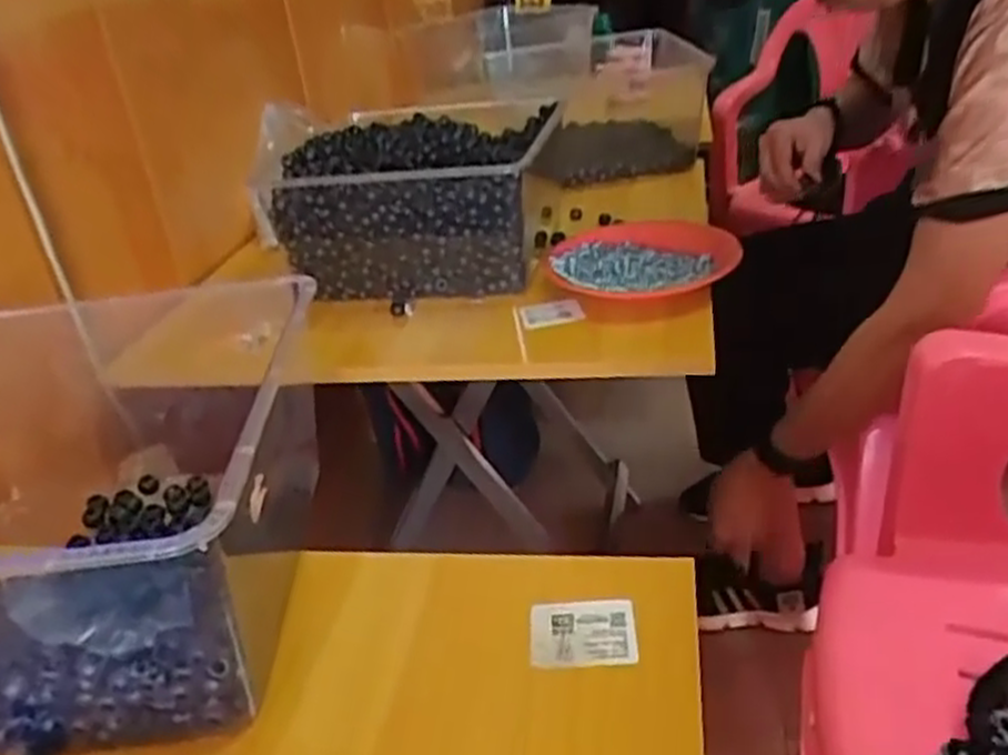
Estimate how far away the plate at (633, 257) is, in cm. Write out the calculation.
Endpoints: (548, 266), (743, 254)
Real span ≈ 20.2 cm
Span in the image = √((743 − 548)² + (266 − 254)²) = 195 px
Focal length ≈ 880 px
Distance from the camera = focal length × real span ÷ span in the image = 880 × 20.2 ÷ 195 = 91.2 cm
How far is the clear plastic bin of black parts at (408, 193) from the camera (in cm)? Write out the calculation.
Endpoints: (261, 123), (556, 123)
Real span ≈ 33.6 cm
Span in the image = 556 − 261 = 295 px
Distance from the camera = focal length × real span ÷ span in the image = 880 × 33.6 ÷ 295 = 100.2 cm
